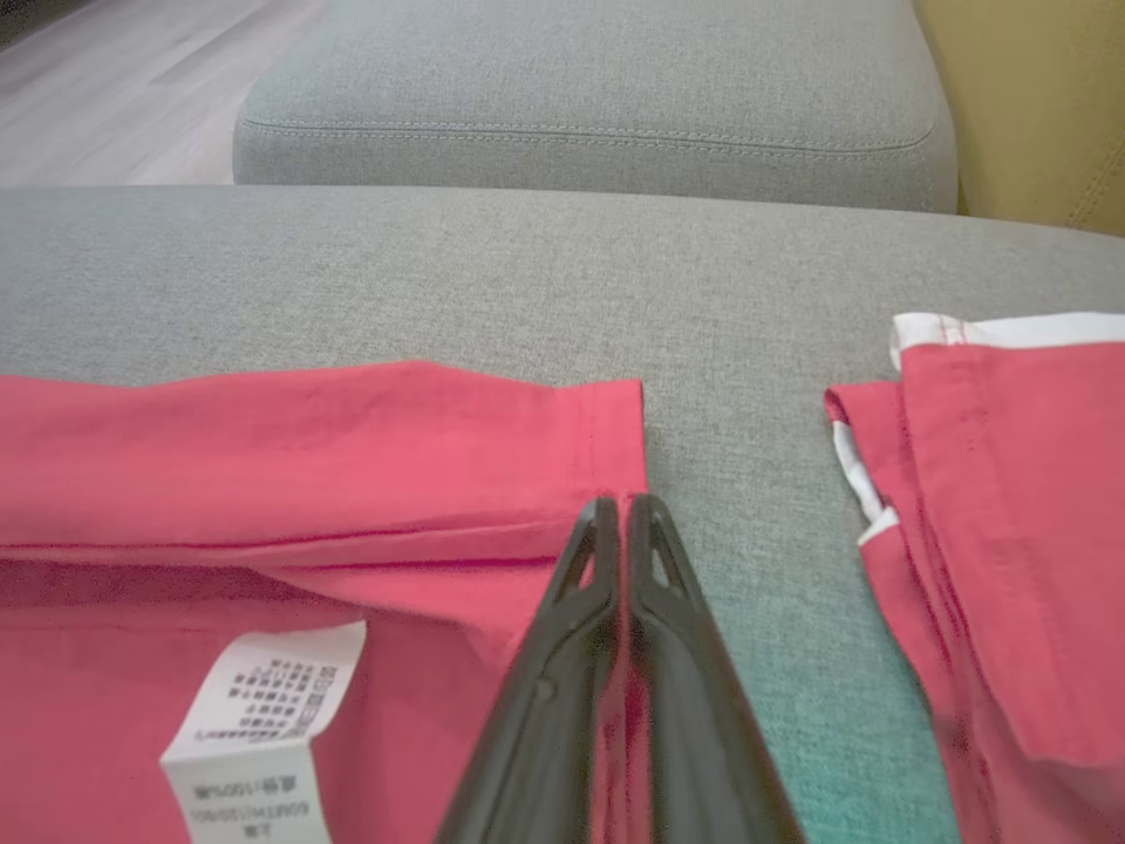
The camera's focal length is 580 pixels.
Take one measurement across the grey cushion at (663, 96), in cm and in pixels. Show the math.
True size ≈ 50.4 cm
Endpoints: (258, 79), (949, 108)
Size in the image = √((949 - 258)² + (108 - 79)²) = 692 px
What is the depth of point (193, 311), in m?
0.203
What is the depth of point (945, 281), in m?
0.213
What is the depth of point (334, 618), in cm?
12.4
